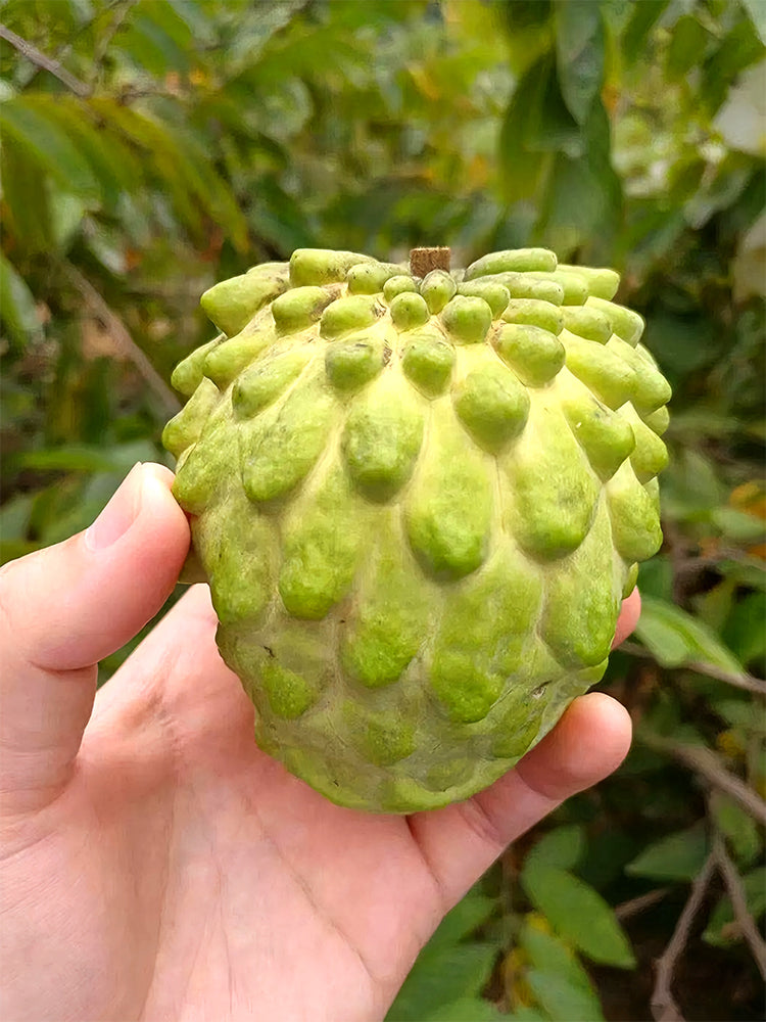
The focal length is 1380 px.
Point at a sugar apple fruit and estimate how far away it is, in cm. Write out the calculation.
Position in the image: (417, 506)
Endpoints: (384, 808), (445, 252)
Apparent size = sqrt((445 - 384)^2 + (808 - 252)^2) = 559 px
True size ≈ 10.2 cm
Distance = focal length * true size / apparent size = 1380 * 10.2 / 559 = 25.2 cm
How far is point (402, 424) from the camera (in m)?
0.243
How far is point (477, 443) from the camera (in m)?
0.246
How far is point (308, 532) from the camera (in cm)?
24.5
